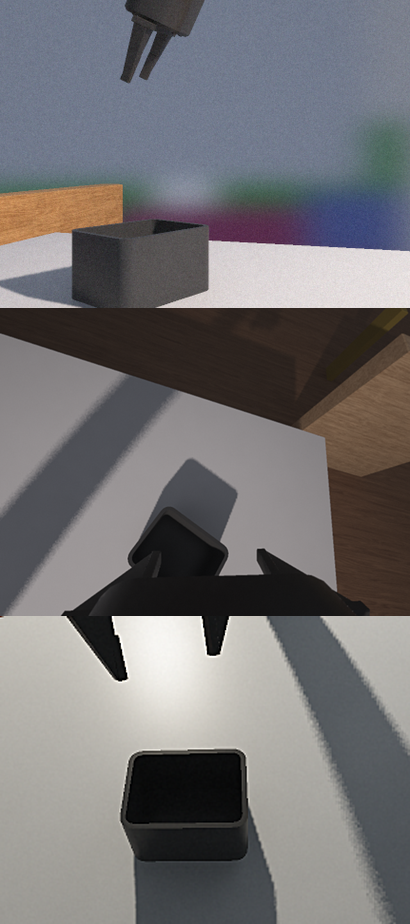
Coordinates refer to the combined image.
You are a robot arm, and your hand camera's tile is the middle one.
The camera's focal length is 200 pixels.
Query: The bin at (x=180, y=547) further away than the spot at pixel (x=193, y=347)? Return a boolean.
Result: False
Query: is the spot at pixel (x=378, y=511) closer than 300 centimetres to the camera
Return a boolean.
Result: True
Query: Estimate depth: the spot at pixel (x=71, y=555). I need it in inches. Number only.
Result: 12.2
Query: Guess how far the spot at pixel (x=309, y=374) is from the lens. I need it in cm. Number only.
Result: 213.7
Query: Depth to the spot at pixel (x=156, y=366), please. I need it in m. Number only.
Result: 1.674
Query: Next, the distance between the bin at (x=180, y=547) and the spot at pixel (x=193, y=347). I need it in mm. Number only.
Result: 1938
